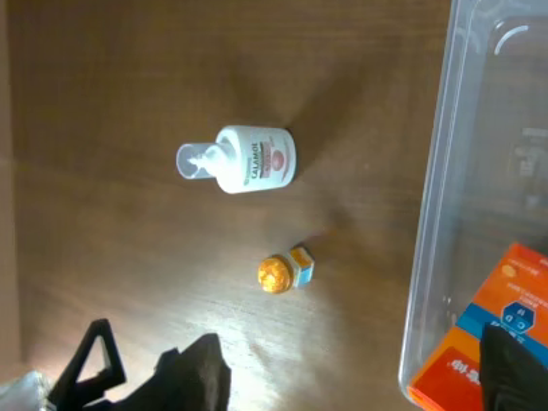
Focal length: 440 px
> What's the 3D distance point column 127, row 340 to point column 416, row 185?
~51.1 centimeters
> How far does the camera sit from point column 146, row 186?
~63.1 centimeters
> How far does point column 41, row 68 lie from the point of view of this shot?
~75.2 centimeters
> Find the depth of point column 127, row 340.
~69.7 centimeters
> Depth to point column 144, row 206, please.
~63.8 centimeters
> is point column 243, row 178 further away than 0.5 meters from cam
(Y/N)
N
